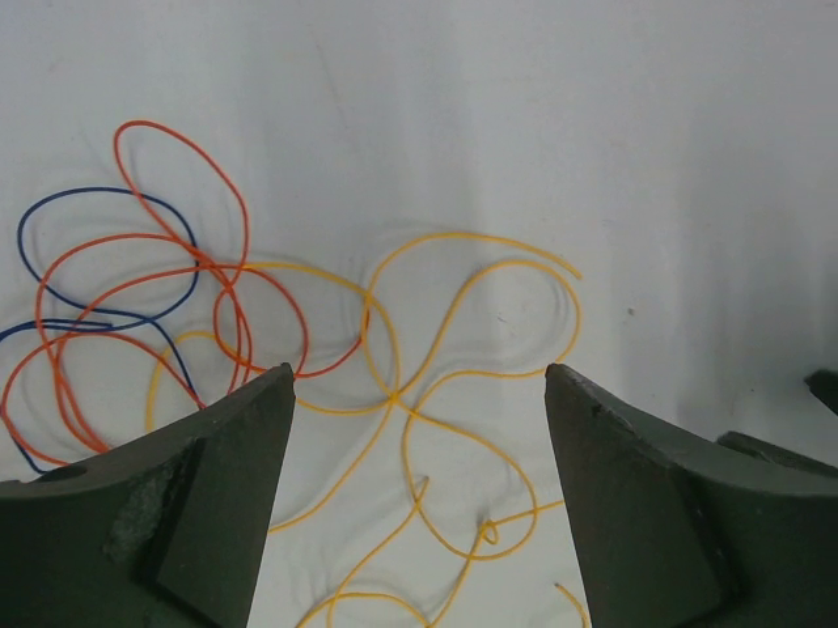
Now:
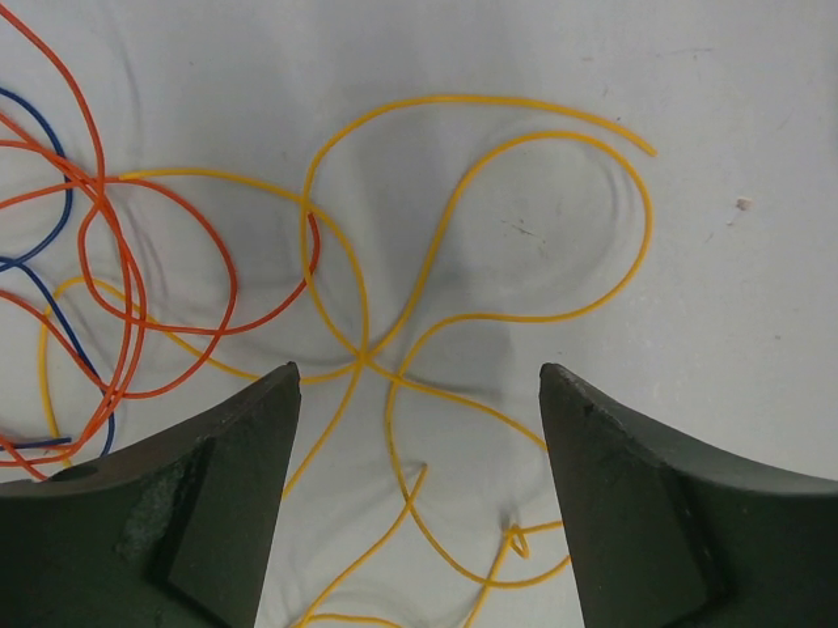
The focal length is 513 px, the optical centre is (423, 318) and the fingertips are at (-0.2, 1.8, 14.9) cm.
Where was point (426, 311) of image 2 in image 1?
[437, 368]
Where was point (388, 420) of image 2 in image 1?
[405, 444]
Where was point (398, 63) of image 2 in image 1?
[433, 210]
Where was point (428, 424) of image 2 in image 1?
[433, 447]
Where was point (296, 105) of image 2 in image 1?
[365, 229]
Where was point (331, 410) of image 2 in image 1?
[368, 435]
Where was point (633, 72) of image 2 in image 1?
[569, 229]
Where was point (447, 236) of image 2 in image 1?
[452, 320]
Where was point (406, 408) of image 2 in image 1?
[418, 436]
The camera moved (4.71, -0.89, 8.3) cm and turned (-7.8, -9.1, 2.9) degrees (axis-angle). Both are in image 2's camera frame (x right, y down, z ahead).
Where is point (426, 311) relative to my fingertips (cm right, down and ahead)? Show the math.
In image 1: (437, 368)
Lens distortion: small
Without the rotation = (437, 368) rotated by (7.8, 9.1, -2.9) degrees = (520, 295)
Shift in x = 520 - 426 = 94 px
Pixels from centre = 520 - 423 = 97 px
Depth = (focal length × move right - pixels from centre × move ahead) / shift = (513 × 4.71 - 97 × 8.3) / 94 = (2416.23 - 805.1) / 94 = 1611.13 / 94 = 17.1 cm
Right of the camera = (x - centre x) × depth / focal length = (426 - 423) × 17.1 / 513 = 0.1 cm
Down from the camera = (y - centre y) × depth / focal length = (311 - 318) × 17.1 / 513 = -0.2 cm
From the fingertips = (right, down, depth) - fingertips = (0.1, -0.2, 17.1) - (-0.2, 1.8, 14.9) = (0.3, -2.0, 2.2) cm
Is that point where the fingertips would close? no
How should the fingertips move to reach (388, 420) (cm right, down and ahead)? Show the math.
In image 1: (405, 444)
Lens distortion: small
Without the rotation = (405, 444) rotated by (7.8, 9.1, -2.9) degrees = (491, 371)
Shift in x = 491 - 388 = 103 px
Pixels from centre = 491 - 423 = 68 px
Depth = (focal length × move right - pixels from centre × move ahead) / shift = (513 × 4.71 - 68 × 8.3) / 103 = (2416.23 - 564.4) / 103 = 1851.83 / 103 = 18.0 cm
Right of the camera = (x - centre x) × depth / focal length = (388 - 423) × 18.0 / 513 = -1.2 cm
Down from the camera = (y - centre y) × depth / focal length = (420 - 318) × 18.0 / 513 = 3.6 cm
From the fingertips = (right, down, depth) - fingertips = (-1.2, 3.6, 18.0) - (-0.2, 1.8, 14.9) = (-1.0, 1.8, 3.1) cm
Is that point where the fingertips would close? no
